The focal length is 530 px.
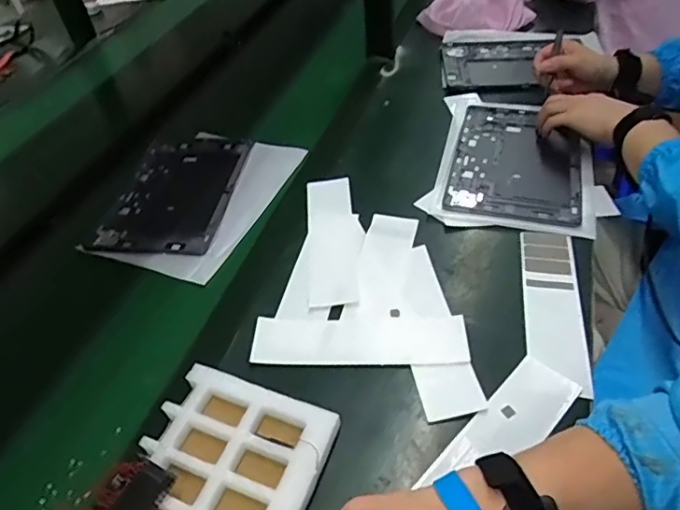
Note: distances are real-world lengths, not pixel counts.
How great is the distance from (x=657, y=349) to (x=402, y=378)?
341 millimetres

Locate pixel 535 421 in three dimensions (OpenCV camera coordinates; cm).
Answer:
(17.5, 14.9, 47.3)

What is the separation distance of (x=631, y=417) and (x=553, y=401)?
4.57 inches

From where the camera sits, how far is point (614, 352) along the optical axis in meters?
0.680

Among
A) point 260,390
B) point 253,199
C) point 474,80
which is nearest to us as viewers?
point 260,390

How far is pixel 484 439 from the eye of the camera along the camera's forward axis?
46.3cm

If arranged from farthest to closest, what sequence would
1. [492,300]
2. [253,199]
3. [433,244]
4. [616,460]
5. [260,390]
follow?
[253,199], [433,244], [492,300], [260,390], [616,460]

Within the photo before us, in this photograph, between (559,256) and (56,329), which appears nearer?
(559,256)

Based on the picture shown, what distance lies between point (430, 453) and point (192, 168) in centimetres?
53.2

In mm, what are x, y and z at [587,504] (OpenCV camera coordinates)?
(167, 168, 356)

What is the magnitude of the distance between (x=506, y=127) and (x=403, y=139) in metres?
0.154

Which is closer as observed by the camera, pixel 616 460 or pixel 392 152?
pixel 616 460

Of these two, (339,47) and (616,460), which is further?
(339,47)

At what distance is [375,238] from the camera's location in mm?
648

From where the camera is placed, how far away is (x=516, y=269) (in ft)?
1.971

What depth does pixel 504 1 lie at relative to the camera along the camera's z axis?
37.79 inches

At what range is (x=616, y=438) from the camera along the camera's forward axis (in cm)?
36.2

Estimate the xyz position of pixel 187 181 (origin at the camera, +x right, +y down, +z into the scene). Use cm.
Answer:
(-22.0, -10.6, 76.3)

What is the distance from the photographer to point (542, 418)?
474 mm

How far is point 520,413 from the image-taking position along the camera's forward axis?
0.477 meters

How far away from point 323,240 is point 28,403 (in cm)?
44.0

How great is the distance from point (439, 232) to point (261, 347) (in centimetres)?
25.9

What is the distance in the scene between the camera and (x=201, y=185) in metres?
0.751
